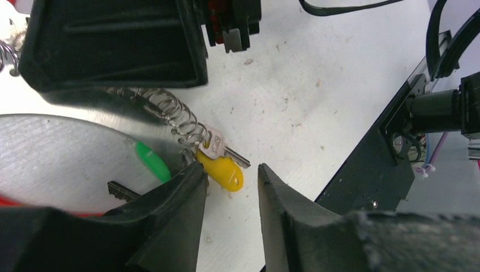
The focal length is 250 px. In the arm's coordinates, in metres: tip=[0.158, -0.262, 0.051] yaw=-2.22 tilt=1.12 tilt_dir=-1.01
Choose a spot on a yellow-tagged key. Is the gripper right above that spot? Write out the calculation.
Yellow-tagged key: pixel (222, 169)
Where the gripper would land: (198, 166)
Offset right in the image ≈ 0.015 m
Offset up in the image ≈ -0.002 m
Image right, in the arm's axes = (cos(yaw), sin(yaw)) = (cos(-2.22), sin(-2.22)) = (-0.605, -0.797)
Image up, in the arm's axes = (-sin(yaw), cos(yaw)) = (0.797, -0.605)
Move = offset right · image right + offset up · image up = 0.015 · (-0.605, -0.797) + (-0.002) · (0.797, -0.605) = (-0.011, -0.011) m
Target = tip + move = (0.158, -0.262) + (-0.011, -0.011) = (0.147, -0.273) m
Distance to move = √((-0.011)² + (-0.011)²) = 0.016 m
Lined up (within 0.02 m)? 0.016 < 0.02, so yes
